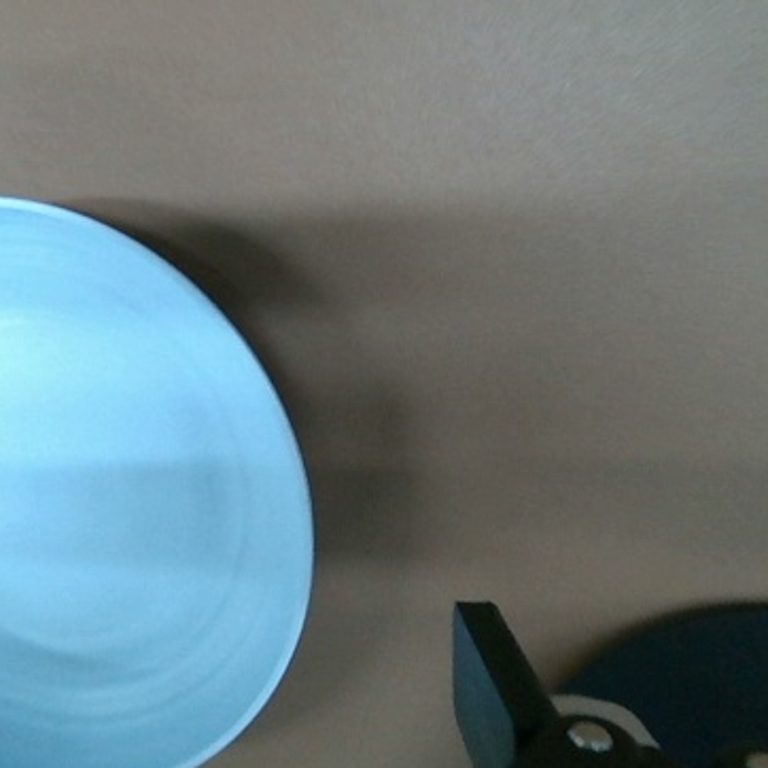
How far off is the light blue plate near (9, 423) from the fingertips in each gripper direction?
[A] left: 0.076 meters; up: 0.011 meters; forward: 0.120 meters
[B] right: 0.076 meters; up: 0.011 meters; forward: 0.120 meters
A
